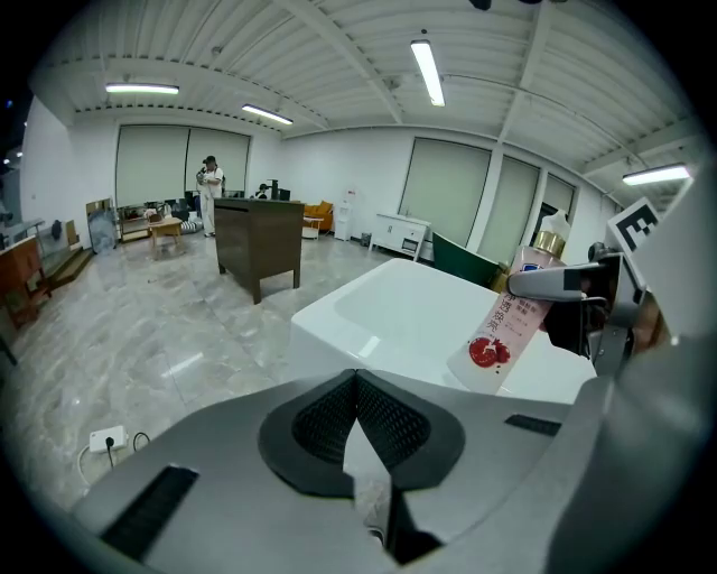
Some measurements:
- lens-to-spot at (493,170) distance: 7.0 feet
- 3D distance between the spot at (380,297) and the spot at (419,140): 12.6 feet
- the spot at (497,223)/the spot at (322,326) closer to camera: the spot at (322,326)
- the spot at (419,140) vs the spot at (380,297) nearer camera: the spot at (380,297)
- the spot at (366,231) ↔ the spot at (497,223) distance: 8.9 feet
